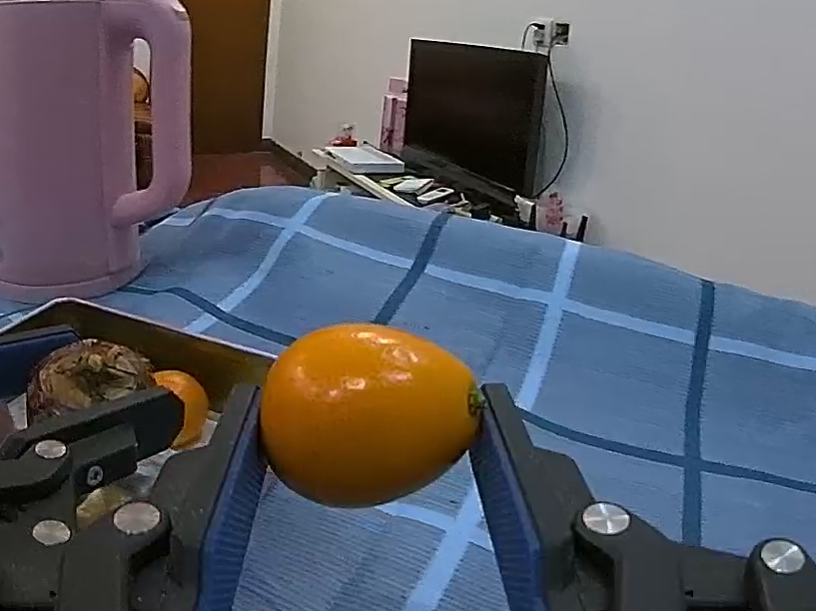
camera range to the smooth orange oval fruit located at <366, 412> - 0.100 metres
breadth of the smooth orange oval fruit located at <366, 412> - 0.039 metres
